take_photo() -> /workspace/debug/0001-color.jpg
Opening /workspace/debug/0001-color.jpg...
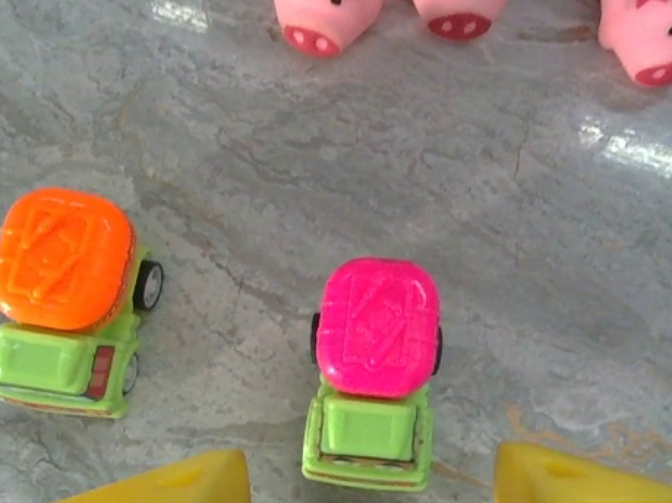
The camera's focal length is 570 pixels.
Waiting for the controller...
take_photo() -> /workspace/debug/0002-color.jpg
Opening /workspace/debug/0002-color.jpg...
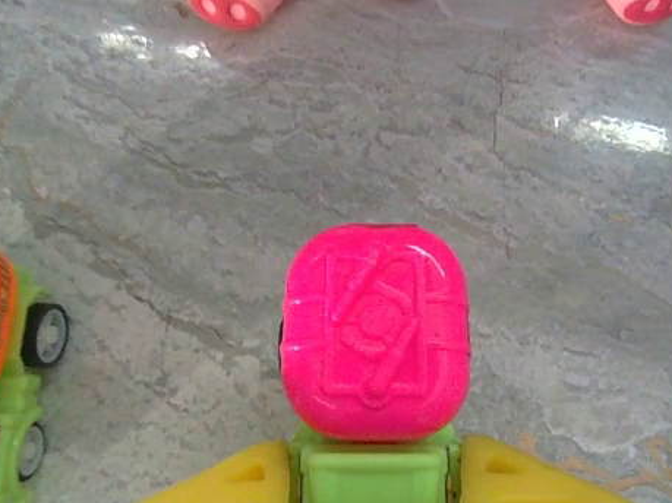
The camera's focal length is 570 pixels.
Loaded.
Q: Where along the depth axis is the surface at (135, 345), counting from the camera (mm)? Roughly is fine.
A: 121 mm
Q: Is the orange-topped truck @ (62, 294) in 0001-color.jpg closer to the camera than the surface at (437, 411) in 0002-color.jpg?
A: no
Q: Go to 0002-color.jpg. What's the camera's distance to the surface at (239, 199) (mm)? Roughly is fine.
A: 129 mm
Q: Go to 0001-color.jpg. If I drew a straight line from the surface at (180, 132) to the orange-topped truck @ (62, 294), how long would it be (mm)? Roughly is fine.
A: 64 mm
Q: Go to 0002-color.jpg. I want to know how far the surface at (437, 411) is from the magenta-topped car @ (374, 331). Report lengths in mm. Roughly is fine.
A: 13 mm
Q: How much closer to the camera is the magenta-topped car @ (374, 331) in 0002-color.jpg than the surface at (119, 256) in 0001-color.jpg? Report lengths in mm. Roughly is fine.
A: 53 mm
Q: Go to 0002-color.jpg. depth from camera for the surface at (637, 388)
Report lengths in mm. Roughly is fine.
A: 117 mm
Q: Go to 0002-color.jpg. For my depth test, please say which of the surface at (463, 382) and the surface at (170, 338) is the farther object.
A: the surface at (170, 338)
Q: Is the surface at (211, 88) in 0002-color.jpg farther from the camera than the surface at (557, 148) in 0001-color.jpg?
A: no
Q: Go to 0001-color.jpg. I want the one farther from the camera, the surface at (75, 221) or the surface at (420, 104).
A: the surface at (420, 104)
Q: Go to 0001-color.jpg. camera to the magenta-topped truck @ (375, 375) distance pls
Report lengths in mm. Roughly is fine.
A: 115 mm
